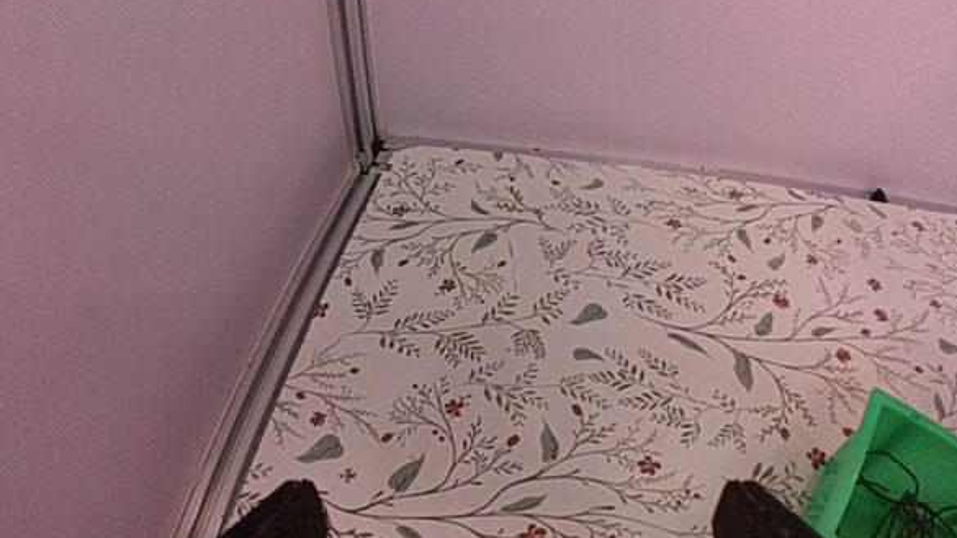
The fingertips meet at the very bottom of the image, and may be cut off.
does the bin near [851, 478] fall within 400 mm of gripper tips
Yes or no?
yes
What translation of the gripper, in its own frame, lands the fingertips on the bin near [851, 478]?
184 mm to the right / 144 mm down / 107 mm forward
